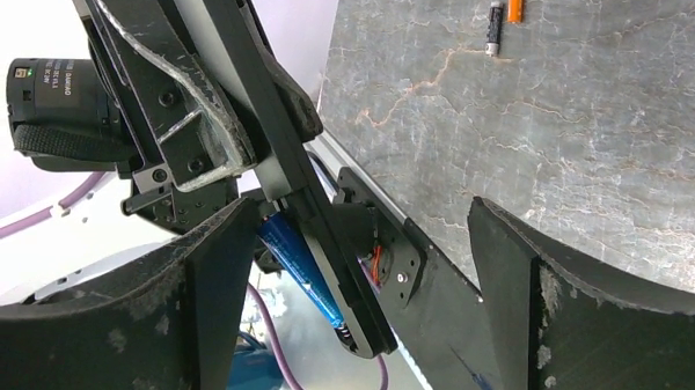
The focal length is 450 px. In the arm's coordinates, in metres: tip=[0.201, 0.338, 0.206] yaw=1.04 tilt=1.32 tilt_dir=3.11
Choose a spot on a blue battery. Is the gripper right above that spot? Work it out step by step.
Blue battery: at (286, 244)
Where the gripper would land: (361, 207)
Gap right in the picture ~ -0.010 m
Gap up in the picture ~ -0.012 m
Picture right, in the arm's axes = (cos(yaw), sin(yaw)) = (cos(1.04), sin(1.04)) = (0.506, 0.862)
Picture up, in the arm's axes = (-sin(yaw), cos(yaw)) = (-0.862, 0.506)
Move = gap right * picture right + gap up * picture up = -0.010 * (0.506, 0.862) + (-0.012) * (-0.862, 0.506) = (0.005, -0.015) m
New position = tip + move = (0.201, 0.338) + (0.005, -0.015) = (0.206, 0.323) m
Length of the move = sqrt(0.005**2 + (-0.015)**2) = 0.016 m
Lined up (within 0.02 m)? 0.016 < 0.02, so yes
